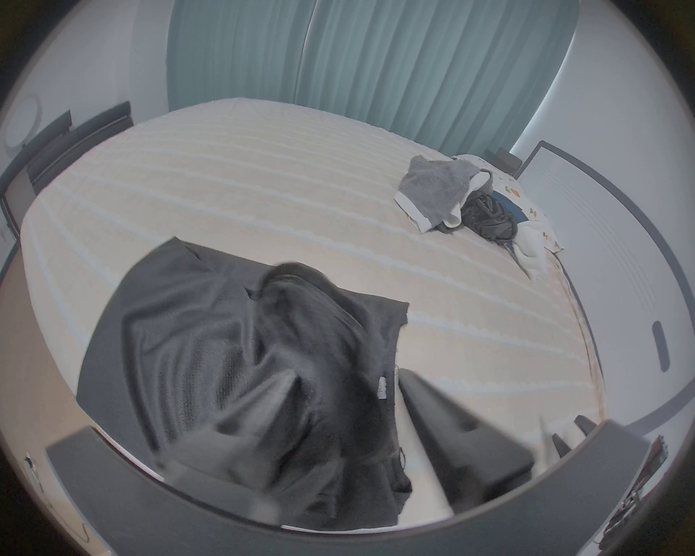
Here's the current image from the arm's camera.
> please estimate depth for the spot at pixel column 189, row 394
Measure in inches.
4.0 in
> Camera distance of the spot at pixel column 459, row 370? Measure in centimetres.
18.8 cm
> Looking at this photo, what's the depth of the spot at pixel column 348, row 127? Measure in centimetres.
71.4 cm
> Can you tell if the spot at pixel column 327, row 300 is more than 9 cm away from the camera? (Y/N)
Y
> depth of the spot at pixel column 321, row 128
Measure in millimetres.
595 mm
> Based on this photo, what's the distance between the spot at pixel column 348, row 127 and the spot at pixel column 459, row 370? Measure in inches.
37.8 in
